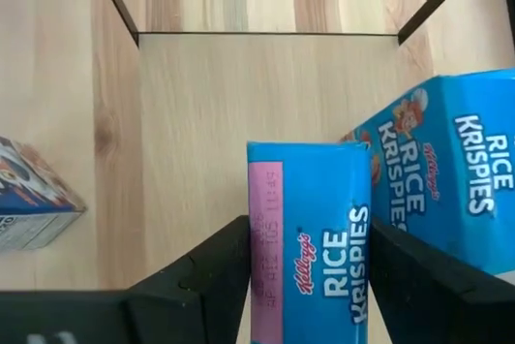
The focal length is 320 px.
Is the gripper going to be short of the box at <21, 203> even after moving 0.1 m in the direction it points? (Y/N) N
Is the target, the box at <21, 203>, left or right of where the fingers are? The answer is left.
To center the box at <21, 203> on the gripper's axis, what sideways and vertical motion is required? The gripper should go 0.154 m to the left and 0.020 m down.
